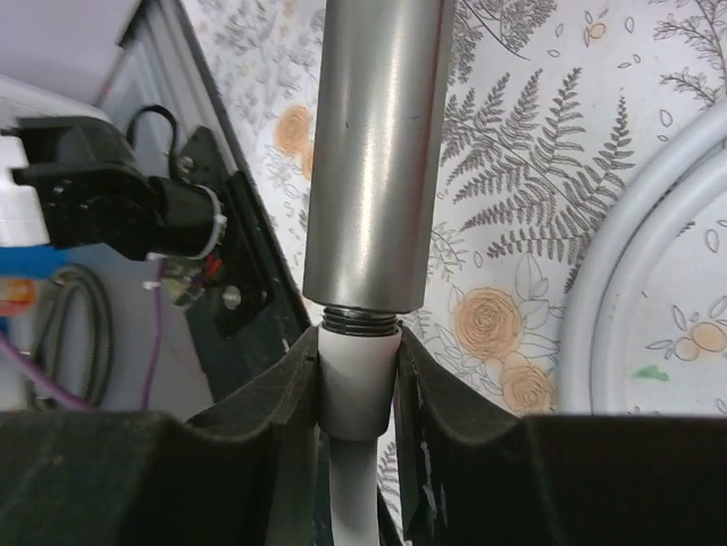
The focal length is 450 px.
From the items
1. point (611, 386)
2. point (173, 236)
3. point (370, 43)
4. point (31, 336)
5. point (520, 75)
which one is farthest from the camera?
point (31, 336)

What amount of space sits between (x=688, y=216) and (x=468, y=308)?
11.1 cm

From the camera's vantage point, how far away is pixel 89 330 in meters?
0.537

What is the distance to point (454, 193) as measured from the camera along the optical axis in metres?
0.262

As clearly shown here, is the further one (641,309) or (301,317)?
(301,317)

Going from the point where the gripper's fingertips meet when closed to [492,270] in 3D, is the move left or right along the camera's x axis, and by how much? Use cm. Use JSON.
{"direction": "right", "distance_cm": 7.2}

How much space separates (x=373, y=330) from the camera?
11.7cm

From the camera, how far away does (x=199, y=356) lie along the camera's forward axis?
0.403m

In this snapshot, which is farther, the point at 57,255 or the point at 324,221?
the point at 57,255

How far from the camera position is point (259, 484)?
0.055 metres

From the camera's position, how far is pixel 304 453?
0.304 ft

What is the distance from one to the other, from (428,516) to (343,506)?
0.062m

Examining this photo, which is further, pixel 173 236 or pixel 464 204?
pixel 173 236

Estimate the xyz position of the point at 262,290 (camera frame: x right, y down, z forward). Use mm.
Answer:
(-79, 10, 349)

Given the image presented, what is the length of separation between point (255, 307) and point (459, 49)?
0.766ft

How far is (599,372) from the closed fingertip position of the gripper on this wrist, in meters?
0.123

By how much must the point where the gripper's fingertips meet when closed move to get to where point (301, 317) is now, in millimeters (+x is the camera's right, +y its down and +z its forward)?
(-45, 11, 185)

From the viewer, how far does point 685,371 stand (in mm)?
191

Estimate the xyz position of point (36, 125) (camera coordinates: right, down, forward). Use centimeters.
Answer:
(-21.3, -9.9, 28.7)

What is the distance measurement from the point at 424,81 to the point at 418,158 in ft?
0.060

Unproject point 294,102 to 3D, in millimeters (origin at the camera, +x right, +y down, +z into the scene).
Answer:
(-55, -138, 352)

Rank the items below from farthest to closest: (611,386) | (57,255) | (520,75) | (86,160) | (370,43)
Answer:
1. (57,255)
2. (86,160)
3. (520,75)
4. (611,386)
5. (370,43)

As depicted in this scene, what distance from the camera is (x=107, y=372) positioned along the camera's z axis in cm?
50.8

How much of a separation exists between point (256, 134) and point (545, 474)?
386mm

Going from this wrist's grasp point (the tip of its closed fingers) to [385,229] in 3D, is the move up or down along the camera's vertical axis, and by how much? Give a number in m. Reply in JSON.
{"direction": "up", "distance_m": 0.031}

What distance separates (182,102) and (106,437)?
19.42 inches

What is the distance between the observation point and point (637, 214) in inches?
7.70
